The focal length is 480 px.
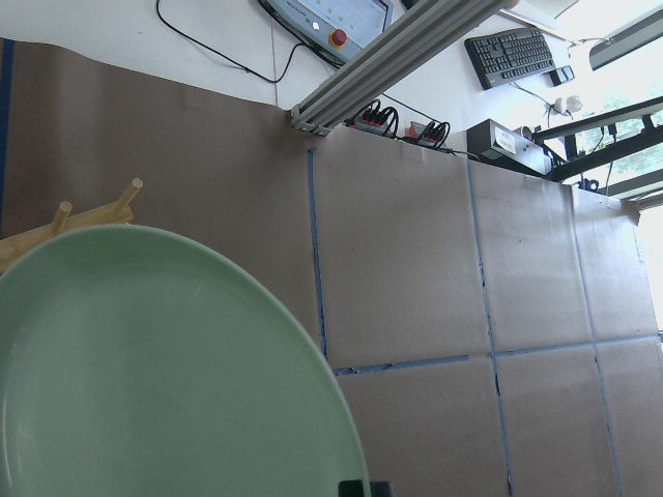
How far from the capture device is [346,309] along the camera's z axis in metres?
0.74

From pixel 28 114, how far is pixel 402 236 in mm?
573

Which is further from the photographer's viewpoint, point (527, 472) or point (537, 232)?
point (537, 232)

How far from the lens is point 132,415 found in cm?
20.3

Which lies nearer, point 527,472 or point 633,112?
point 527,472

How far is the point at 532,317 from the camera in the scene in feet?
3.41

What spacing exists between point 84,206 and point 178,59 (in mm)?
351

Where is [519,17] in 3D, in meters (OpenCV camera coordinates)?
(0.586, -0.729, 1.496)

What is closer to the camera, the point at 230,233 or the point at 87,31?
the point at 230,233

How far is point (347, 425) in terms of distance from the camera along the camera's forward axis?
20.4 cm

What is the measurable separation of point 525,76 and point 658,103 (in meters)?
0.54

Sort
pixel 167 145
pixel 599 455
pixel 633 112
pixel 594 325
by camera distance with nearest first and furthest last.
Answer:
pixel 167 145 < pixel 633 112 < pixel 599 455 < pixel 594 325

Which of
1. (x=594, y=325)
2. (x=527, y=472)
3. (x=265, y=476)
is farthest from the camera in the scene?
(x=594, y=325)

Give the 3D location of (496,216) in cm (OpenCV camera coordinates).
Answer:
(35.6, -7.2, 103.6)

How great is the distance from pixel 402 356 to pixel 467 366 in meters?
0.17

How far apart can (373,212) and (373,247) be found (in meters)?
0.06

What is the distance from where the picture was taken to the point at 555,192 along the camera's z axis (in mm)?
1212

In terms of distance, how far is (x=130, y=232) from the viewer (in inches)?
8.16

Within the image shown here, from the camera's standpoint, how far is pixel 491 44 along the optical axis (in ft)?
4.43

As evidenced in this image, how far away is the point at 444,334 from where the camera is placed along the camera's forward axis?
0.86 m

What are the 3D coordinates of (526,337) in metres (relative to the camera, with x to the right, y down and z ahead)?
(0.410, 0.182, 1.011)

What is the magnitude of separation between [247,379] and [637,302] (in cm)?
147.3

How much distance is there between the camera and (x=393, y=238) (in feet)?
2.73
